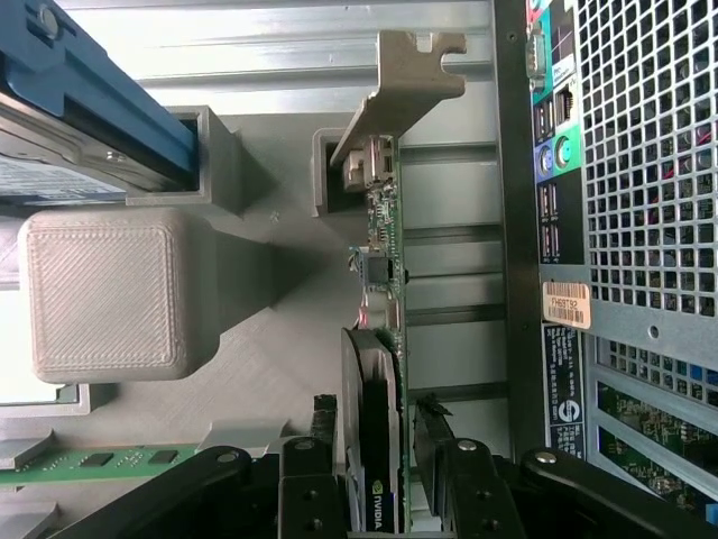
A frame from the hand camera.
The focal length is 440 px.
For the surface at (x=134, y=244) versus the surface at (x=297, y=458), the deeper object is the surface at (x=297, y=458).
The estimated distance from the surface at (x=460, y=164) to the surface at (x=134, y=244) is 17.7 cm.
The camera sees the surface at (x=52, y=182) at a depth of 15.0 cm.
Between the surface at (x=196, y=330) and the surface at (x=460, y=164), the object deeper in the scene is the surface at (x=460, y=164).
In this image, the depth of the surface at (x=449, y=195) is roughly 21.8 cm.
